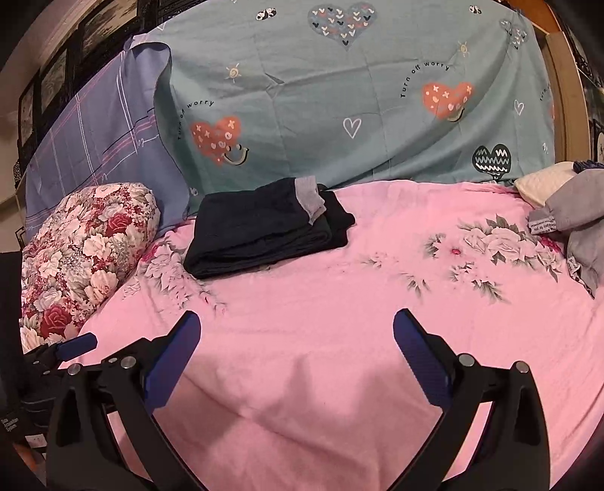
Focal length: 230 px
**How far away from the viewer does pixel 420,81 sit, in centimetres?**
38.9 cm

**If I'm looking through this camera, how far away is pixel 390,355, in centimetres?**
20.1 cm

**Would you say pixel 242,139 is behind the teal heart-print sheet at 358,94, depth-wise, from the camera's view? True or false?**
true

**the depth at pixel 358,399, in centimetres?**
16.9 cm

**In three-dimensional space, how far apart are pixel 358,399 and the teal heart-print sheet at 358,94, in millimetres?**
551 mm

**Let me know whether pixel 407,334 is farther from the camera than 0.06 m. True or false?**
true

